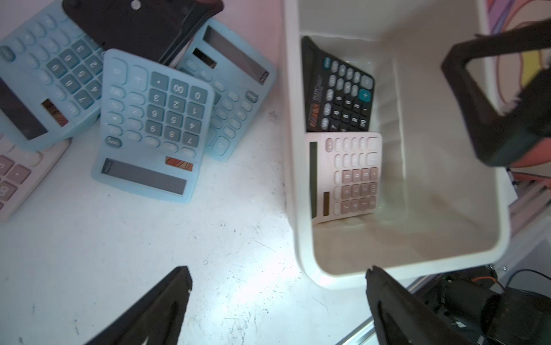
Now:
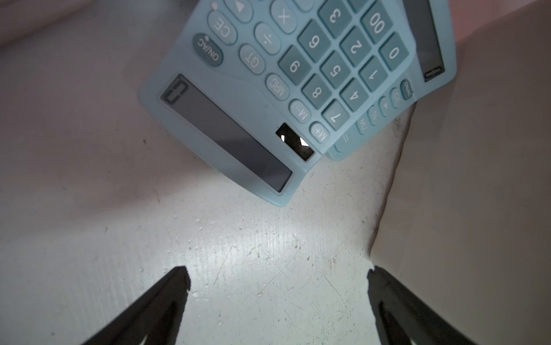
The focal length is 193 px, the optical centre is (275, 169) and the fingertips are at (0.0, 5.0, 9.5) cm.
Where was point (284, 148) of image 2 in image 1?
[174, 169]
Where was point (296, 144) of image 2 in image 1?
[180, 164]
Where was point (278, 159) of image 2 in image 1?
[174, 176]
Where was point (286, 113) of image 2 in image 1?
[164, 151]
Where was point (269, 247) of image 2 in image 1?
[201, 231]
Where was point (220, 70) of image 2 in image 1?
[123, 147]
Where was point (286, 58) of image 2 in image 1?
[147, 127]
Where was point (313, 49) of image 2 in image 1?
[156, 116]
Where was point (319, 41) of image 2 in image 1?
[157, 112]
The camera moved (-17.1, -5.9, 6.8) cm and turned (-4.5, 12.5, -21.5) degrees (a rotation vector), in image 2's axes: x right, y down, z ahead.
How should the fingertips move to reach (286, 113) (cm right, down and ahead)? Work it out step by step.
Match in image 1: (164, 151)
Lens distortion: small
With the camera's turn undone = (164, 151) rotated by (4.5, -12.5, 21.5) degrees = (118, 76)
Parallax in x = 118 - 286 = -168 px
Pixels from centre = 118 - 275 = -157 px
Depth = (focal length * move right - pixels from centre * move ahead) / parallax = (193 * (-17.1) - (-157) * 6.8) / (-168) = (-3300.3 - (-1067.6)) / (-168) = -2232.7 / (-168) = 13.3 cm
Right of the camera: about 0.7 cm
Down from the camera: about -3.6 cm
From the fingertips = (right, down, depth) - fingertips = (0.7, -3.6, 13.3) - (0.0, 5.0, 9.5) = (0.7, -8.6, 3.8) cm
Between the fingers? no
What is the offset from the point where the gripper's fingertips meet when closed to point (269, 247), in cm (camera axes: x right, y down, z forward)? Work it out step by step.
Match in image 1: (201, 231)
Lens distortion: small
With the camera's turn undone = (201, 231) rotated by (4.5, -12.5, 21.5) degrees = (132, 179)
Parallax in x = 132 - 269 = -137 px
Pixels from centre = 132 - 275 = -143 px
Depth = (focal length * move right - pixels from centre * move ahead) / parallax = (193 * (-17.1) - (-143) * 6.8) / (-137) = (-3300.3 - (-972.4)) / (-137) = -2327.9 / (-137) = 17.0 cm
Right of the camera: about -0.6 cm
Down from the camera: about 6.4 cm
From the fingertips = (right, down, depth) - fingertips = (-0.6, 6.4, 17.0) - (0.0, 5.0, 9.5) = (-0.6, 1.4, 7.5) cm
Between the fingers? no
